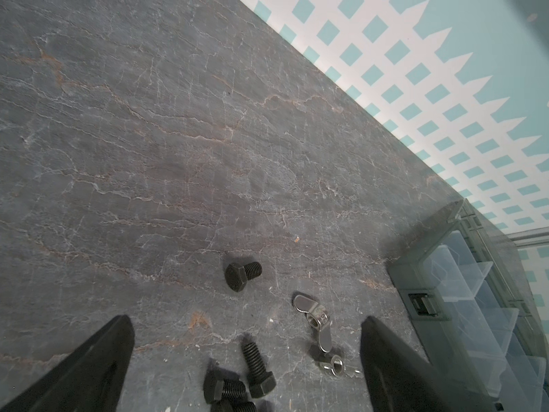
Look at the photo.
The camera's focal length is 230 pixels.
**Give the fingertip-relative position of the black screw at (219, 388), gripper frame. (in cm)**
1.7 cm left, 10.7 cm down, 3.3 cm forward.

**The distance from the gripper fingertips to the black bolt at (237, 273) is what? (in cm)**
11.1 cm.

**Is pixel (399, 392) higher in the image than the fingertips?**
No.

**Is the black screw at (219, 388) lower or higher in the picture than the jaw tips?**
Lower.

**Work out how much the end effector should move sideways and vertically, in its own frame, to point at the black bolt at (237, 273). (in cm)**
0.3 cm left, 6.0 cm down.

